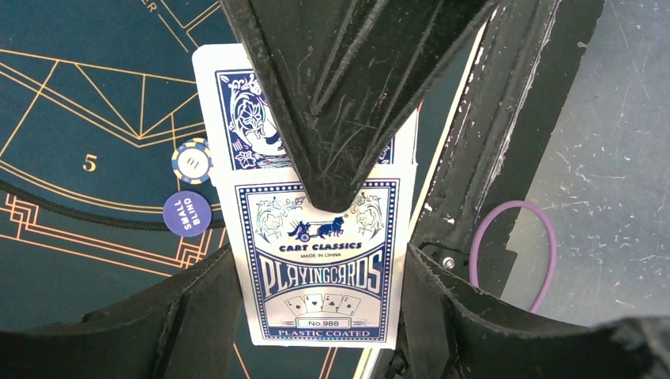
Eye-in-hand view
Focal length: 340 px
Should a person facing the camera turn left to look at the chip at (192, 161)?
no
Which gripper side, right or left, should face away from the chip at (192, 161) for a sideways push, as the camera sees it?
right
